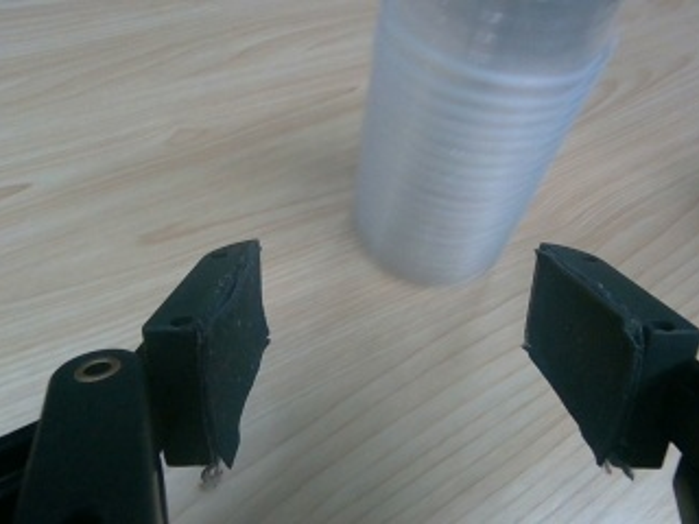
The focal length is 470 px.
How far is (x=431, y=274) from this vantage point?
0.193 m

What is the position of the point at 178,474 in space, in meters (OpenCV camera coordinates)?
(-0.054, 0.067, 0.148)

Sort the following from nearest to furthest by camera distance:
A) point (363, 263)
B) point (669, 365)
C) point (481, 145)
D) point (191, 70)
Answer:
1. point (669, 365)
2. point (481, 145)
3. point (363, 263)
4. point (191, 70)

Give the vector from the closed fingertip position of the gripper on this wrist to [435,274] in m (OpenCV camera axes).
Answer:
(0.024, -0.002, 0.081)

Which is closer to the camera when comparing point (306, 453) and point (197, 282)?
point (197, 282)

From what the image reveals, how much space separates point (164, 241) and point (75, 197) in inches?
1.94

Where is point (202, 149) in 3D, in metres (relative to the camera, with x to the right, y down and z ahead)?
(-0.074, -0.056, 0.237)

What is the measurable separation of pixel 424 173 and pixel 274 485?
0.111 meters

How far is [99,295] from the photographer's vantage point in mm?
183

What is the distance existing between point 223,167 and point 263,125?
37 mm

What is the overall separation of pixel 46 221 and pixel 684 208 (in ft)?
1.013

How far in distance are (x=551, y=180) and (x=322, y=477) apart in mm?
188

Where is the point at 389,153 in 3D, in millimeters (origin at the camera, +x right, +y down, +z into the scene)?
(14, -36, 159)

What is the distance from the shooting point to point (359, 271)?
0.661 ft

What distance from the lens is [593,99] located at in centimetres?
29.7

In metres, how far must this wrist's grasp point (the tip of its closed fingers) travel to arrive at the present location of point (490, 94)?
0.062

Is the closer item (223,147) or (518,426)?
(518,426)

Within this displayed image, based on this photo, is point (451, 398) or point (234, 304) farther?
point (451, 398)

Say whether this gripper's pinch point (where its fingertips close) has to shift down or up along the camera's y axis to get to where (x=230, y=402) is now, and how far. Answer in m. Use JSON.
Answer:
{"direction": "down", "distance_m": 0.018}

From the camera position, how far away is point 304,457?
0.509 feet

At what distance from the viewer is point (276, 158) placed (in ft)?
0.780

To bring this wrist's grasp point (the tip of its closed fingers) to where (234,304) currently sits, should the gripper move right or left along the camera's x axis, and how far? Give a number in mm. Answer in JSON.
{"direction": "left", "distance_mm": 31}

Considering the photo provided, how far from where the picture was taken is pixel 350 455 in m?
0.157

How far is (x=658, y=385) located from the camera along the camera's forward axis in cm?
7.2

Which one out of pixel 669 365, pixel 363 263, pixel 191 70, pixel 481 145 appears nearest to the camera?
pixel 669 365

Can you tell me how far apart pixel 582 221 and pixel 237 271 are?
7.80 inches

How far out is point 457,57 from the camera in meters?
0.126
